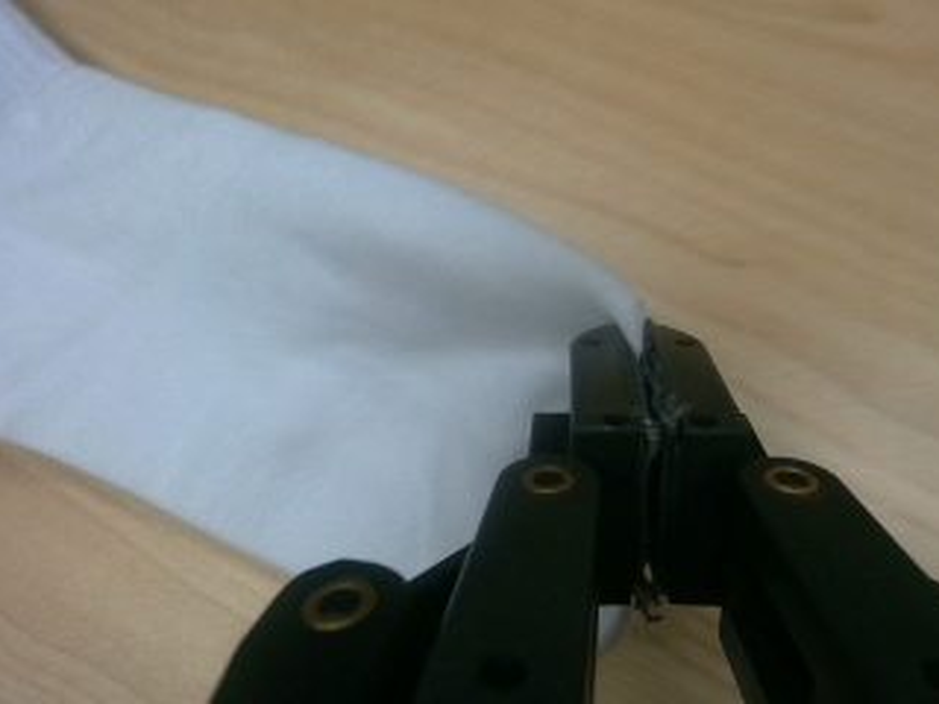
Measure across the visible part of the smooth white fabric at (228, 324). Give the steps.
True size: about 8.7 cm
Opposite edges: (154, 504), (306, 138)
Apparent size = sqrt((306 - 154)^2 + (504 - 138)^2) = 396 px
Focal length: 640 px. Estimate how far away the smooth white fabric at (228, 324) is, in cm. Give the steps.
Distance = focal length * true size / apparent size = 640 * 8.7 / 396 = 14.1 cm
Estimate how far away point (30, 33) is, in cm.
17.6
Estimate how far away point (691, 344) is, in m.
0.10
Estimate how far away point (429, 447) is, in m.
0.12
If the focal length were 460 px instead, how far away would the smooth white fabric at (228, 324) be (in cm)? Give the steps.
Distance = focal length * true size / apparent size = 460 * 8.7 / 396 = 10.1 cm
